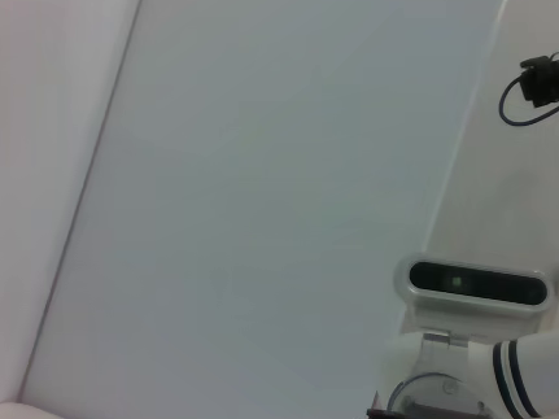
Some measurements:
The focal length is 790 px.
- Compute the norm of the vector from the spot at pixel [260, 170] to the spot at pixel [291, 160].
A) 38 mm
B) 180 mm
C) 17 mm
D) 82 mm
- A
- From the camera, how far is the spot at pixel [51, 299]?
A) 1388 mm
B) 943 mm
- B
- Depth to the spot at pixel [352, 91], please.
A) 884 mm
B) 559 mm
C) 1399 mm
D) 2213 mm
- A
- Quick one: depth of the spot at pixel [291, 160]?
A) 1301 mm
B) 1894 mm
C) 894 mm
D) 614 mm
- C
